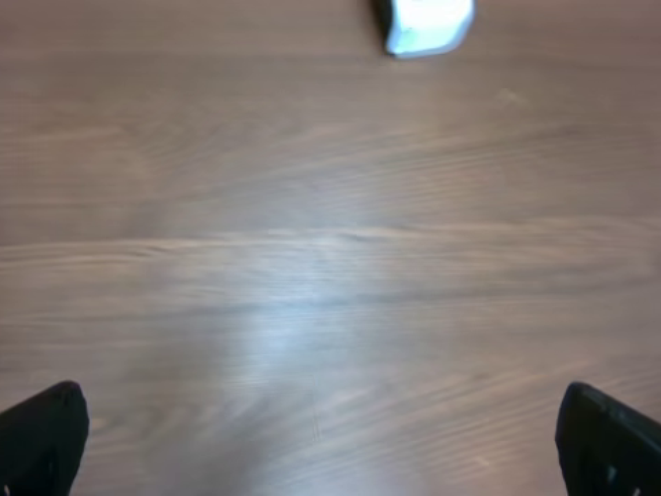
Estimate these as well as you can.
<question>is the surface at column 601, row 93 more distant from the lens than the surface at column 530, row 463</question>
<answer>yes</answer>
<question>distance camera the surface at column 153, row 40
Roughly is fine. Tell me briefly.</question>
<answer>Around 19 inches.</answer>
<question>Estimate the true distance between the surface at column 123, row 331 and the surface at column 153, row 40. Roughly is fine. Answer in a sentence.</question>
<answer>It comes to 12 inches.</answer>
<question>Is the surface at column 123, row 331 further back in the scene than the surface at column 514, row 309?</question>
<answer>no</answer>
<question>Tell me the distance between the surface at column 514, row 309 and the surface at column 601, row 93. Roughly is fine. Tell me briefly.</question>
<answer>About 13 inches apart.</answer>
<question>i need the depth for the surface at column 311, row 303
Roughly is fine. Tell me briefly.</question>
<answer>Estimated at 18 inches.</answer>
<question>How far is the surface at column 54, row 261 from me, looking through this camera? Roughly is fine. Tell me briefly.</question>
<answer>16 inches or so.</answer>
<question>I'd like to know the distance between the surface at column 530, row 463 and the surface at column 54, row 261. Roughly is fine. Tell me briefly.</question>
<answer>Estimated: 20 inches.</answer>
